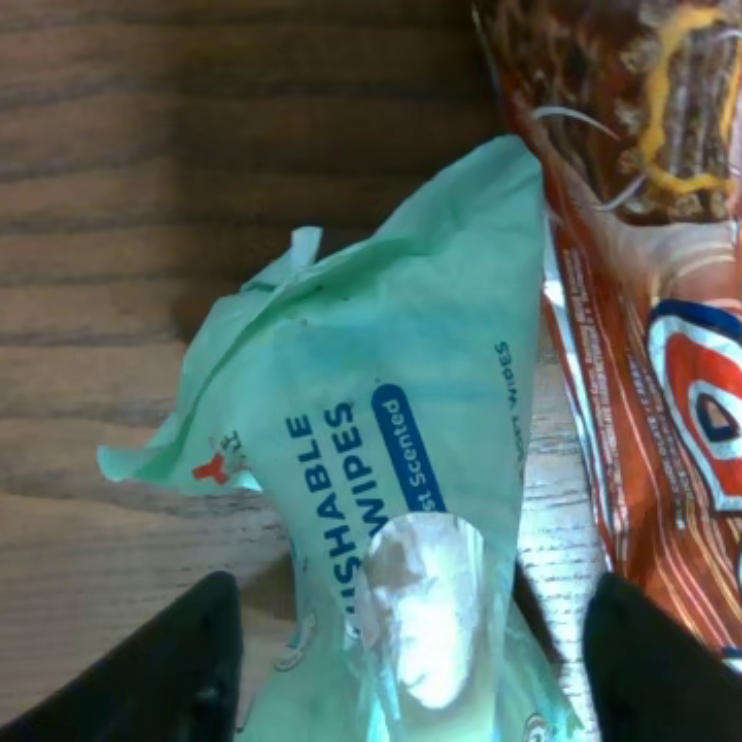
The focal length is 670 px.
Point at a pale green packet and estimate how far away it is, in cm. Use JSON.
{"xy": [353, 413], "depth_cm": 9.0}
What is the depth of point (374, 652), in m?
0.10
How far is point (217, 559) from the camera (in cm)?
14.0
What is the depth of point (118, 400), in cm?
12.9
